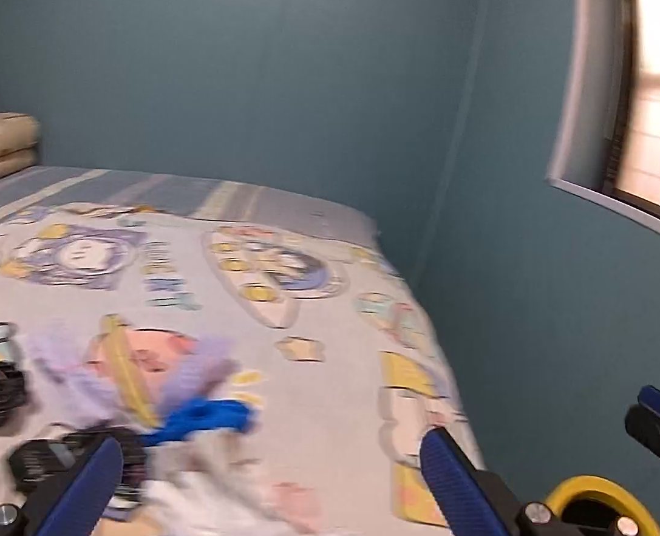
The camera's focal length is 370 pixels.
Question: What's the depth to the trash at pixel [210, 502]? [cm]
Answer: Looks like 21.0 centimetres.

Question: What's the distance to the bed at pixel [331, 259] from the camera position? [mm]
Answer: Depth: 764 millimetres.

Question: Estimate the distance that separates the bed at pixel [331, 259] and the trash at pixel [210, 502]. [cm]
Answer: Looks like 58.7 centimetres.

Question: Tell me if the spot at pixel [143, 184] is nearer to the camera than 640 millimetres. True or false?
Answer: False.

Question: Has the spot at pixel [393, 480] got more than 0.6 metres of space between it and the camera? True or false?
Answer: False.

